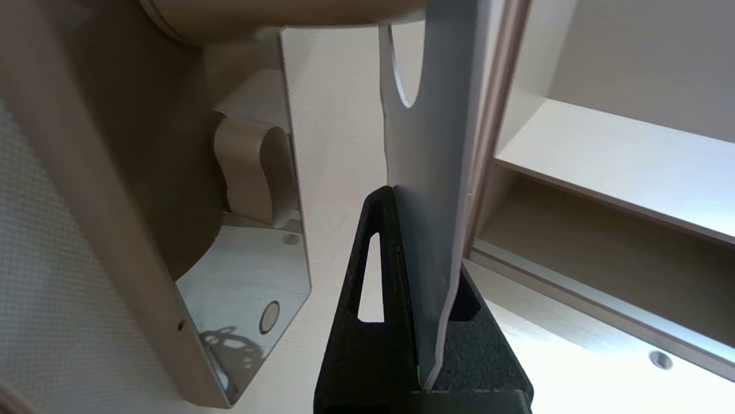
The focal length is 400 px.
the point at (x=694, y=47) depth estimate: 1090 millimetres.
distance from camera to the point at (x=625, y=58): 1191 millimetres.
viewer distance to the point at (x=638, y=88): 1211 millimetres.
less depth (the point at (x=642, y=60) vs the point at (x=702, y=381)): The point at (x=702, y=381).
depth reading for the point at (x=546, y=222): 1397 millimetres.
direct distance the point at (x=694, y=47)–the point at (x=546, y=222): 625 millimetres.
